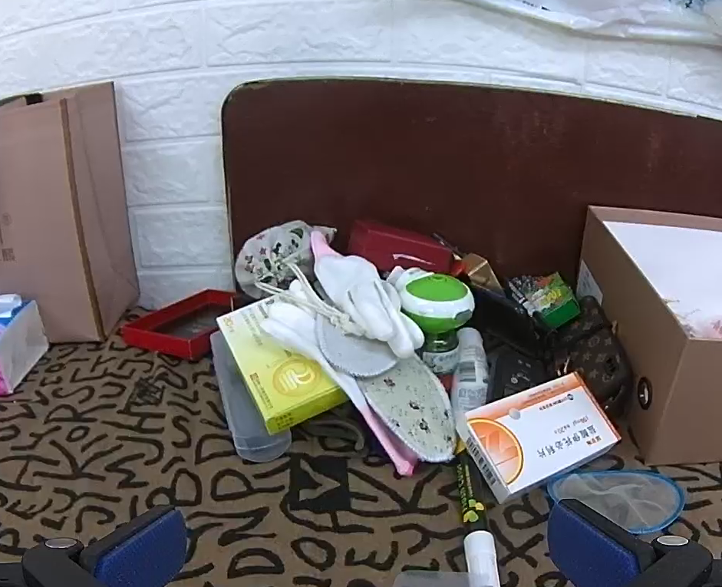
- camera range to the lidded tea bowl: not in this picture
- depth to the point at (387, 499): 14.5 inches
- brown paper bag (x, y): (0, 219)
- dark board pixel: (538, 157)
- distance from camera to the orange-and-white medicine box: 15.0 inches
